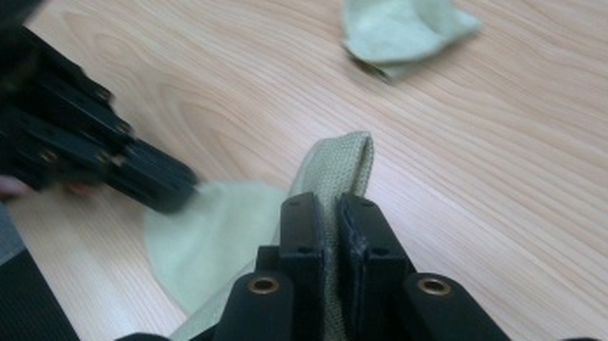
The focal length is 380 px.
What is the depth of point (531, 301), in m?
0.167
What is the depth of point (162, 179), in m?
0.190
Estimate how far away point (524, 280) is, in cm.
17.2
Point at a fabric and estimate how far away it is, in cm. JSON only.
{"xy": [342, 175], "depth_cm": 10.1}
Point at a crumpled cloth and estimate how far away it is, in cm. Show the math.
Position in the image: (403, 28)
Endpoints: (344, 40), (465, 40)
Span in the image = 465 − 344 = 121 px
Actual span ≈ 8.2 cm
Distance = focal length × actual span ÷ span in the image = 380 × 8.2 ÷ 121 = 25.8 cm
